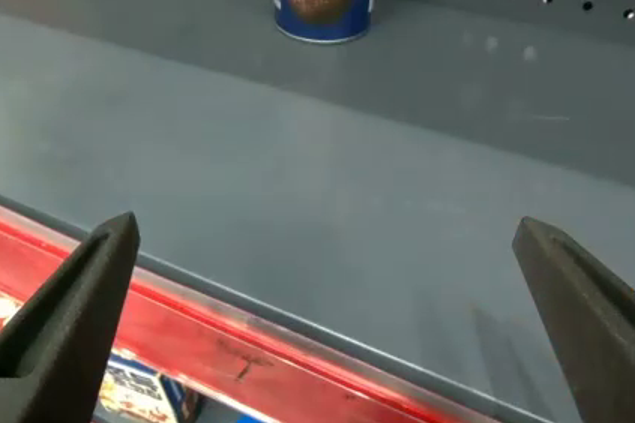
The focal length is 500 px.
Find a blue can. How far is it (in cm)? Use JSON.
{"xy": [325, 6], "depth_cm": 27.9}
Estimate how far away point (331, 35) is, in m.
0.290
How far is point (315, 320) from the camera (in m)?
0.177
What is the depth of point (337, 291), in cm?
18.6
